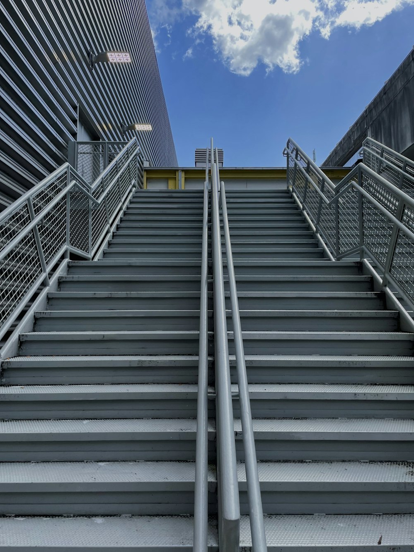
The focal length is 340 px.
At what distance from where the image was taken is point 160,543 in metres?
1.43

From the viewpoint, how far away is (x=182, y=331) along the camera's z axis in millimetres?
2646

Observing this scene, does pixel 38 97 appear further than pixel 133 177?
No

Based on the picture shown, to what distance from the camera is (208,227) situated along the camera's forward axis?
4454mm

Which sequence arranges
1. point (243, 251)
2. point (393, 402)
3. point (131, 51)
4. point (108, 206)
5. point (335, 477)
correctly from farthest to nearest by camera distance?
point (131, 51), point (108, 206), point (243, 251), point (393, 402), point (335, 477)

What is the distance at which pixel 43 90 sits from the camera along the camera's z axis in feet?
15.5

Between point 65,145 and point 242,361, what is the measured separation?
17.6 ft

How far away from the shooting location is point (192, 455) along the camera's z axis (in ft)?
6.03

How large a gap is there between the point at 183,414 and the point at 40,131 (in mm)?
4542

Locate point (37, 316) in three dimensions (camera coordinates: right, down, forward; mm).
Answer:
(-1342, 319, 2692)

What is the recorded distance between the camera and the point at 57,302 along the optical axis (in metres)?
2.92

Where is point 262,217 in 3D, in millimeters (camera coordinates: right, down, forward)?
(811, -848, 4927)

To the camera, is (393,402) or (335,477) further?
(393,402)

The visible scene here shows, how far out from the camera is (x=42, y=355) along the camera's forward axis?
2.48m

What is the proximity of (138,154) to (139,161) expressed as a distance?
2.74 meters

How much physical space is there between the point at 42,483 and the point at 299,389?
4.90ft

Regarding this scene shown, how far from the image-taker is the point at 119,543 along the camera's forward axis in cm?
144

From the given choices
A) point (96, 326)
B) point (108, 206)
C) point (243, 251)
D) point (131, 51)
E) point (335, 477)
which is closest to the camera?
point (335, 477)

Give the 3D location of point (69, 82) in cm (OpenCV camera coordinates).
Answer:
(-229, -322, 564)

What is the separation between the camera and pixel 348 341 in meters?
2.47

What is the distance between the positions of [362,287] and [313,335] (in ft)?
3.24

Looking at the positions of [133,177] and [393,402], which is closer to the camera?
[393,402]

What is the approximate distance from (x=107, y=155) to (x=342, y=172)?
6352 millimetres
